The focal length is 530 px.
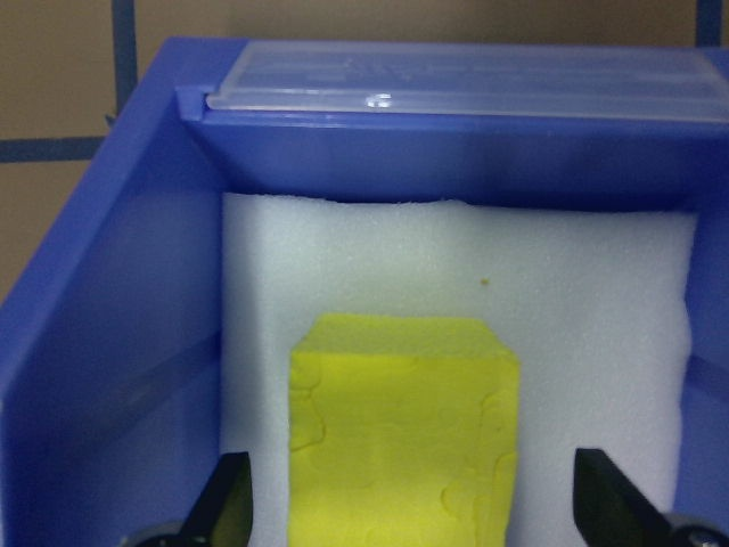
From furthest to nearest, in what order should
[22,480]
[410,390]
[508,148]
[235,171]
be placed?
1. [235,171]
2. [508,148]
3. [410,390]
4. [22,480]

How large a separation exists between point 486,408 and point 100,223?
0.104 m

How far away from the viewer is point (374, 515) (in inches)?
5.48

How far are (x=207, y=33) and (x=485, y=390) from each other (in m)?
0.183

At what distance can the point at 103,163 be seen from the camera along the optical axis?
135 mm

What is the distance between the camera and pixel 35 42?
0.223 metres

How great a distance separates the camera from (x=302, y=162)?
174 millimetres

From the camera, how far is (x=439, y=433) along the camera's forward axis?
0.446 ft

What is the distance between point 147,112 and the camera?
5.86 inches

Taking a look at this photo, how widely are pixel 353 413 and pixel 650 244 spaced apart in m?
0.124

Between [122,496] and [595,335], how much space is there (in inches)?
6.32

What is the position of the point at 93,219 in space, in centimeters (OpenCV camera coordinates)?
(-6.4, -1.3, 12.3)

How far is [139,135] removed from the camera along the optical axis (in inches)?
5.62

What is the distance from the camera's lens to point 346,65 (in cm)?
16.5

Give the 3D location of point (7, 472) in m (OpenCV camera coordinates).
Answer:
(-0.067, 0.037, 0.097)

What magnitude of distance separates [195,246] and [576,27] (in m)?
0.170

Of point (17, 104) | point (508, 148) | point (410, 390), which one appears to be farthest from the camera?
point (17, 104)

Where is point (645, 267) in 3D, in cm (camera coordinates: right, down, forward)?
(9.8, -0.2, 18.7)

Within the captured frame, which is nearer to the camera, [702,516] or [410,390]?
[410,390]

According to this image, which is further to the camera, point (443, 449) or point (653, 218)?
point (653, 218)

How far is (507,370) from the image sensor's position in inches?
5.26

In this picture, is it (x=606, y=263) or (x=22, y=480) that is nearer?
(x=22, y=480)

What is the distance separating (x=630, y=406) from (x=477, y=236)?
84 millimetres
